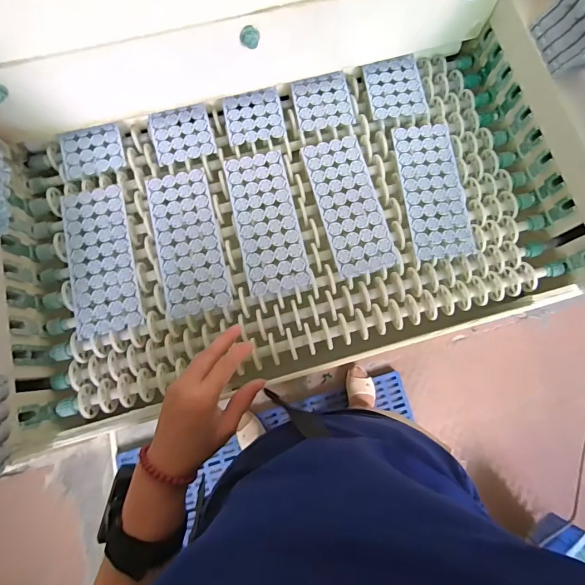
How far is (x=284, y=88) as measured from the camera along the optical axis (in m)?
0.566

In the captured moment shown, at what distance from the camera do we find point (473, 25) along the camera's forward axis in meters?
0.522

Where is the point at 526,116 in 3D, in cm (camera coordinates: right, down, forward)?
(32.9, -24.7, 49.9)

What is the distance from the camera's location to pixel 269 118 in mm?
546

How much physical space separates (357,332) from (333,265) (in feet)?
0.311

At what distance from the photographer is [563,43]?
41.9 cm

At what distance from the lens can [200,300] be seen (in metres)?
0.501

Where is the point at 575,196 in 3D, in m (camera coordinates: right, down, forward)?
(0.364, -0.124, 0.460)

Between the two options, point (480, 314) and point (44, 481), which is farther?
point (44, 481)

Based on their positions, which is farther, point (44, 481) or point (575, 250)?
point (44, 481)

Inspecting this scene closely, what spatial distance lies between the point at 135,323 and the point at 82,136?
0.288 meters

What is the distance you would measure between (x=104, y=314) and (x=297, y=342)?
0.253m

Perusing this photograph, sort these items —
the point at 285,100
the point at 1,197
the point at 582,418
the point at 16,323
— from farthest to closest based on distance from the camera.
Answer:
the point at 582,418
the point at 285,100
the point at 16,323
the point at 1,197

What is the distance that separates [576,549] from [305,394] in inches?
33.89

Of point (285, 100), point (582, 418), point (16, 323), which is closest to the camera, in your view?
point (16, 323)

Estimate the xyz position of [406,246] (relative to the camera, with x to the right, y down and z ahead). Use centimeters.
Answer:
(16.2, -6.7, 52.3)

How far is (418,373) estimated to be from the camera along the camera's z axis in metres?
1.358

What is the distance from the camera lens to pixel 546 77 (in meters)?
0.450

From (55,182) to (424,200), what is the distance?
0.537 metres

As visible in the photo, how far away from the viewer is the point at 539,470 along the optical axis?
1342mm

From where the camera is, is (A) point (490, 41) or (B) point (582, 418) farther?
(B) point (582, 418)

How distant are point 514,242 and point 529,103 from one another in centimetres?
19.0

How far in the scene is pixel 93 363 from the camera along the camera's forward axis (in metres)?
0.508
